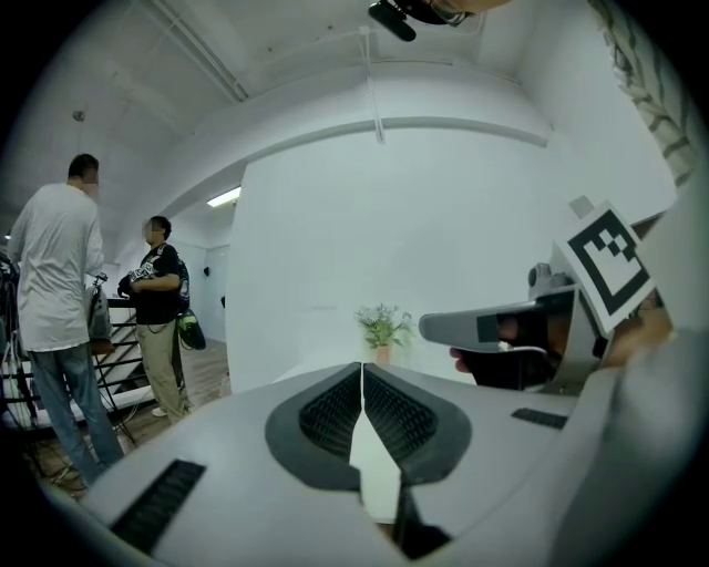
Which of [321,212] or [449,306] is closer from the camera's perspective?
[449,306]

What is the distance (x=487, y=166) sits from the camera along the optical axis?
68.9 cm

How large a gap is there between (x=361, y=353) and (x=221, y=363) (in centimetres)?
294.7

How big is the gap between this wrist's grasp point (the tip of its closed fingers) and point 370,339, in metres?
0.583

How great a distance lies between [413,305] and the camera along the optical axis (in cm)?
71.5

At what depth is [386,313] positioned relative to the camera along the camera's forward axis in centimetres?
59.9

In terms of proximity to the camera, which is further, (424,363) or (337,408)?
(424,363)

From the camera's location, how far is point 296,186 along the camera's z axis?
90.6 cm

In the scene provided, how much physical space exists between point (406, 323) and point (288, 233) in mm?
765

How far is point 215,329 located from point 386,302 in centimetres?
457.7

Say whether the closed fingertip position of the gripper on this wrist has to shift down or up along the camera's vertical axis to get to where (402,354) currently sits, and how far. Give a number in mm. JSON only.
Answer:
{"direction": "down", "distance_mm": 275}

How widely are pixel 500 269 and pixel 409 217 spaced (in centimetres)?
50.0

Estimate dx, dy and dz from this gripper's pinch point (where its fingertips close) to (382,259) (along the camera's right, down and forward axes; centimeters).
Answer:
(11.3, -15.8, 65.1)

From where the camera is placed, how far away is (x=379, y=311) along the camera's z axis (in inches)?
23.59

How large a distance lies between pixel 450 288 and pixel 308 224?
2.549ft

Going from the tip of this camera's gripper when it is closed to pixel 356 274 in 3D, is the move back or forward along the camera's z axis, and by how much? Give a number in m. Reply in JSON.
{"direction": "forward", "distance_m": 0.671}

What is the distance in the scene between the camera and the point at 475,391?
0.062m

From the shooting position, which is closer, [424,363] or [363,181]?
[424,363]

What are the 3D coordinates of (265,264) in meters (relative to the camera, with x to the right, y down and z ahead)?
(-0.528, -0.105, 0.897)

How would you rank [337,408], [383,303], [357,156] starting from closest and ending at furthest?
1. [337,408]
2. [383,303]
3. [357,156]

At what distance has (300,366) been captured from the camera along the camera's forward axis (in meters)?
0.750

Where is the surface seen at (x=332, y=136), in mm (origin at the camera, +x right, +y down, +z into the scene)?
(-157, -965, 896)

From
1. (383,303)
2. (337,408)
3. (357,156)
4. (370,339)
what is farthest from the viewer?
(357,156)

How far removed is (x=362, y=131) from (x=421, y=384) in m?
1.288

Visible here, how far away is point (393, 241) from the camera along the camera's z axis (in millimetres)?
758

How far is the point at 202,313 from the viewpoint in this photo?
11.328 ft

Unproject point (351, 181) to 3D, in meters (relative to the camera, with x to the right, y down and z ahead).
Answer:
(-0.027, -0.554, 0.832)
